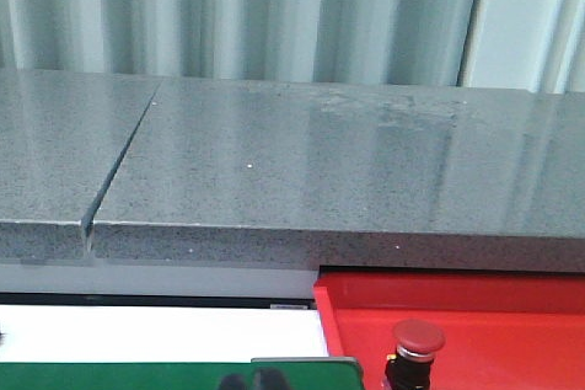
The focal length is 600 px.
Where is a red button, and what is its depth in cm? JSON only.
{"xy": [418, 336], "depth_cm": 45.1}
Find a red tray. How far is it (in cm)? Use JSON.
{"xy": [538, 369], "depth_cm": 54.0}
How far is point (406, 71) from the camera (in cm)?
114.5
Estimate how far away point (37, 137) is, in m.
0.756
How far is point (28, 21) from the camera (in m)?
1.083
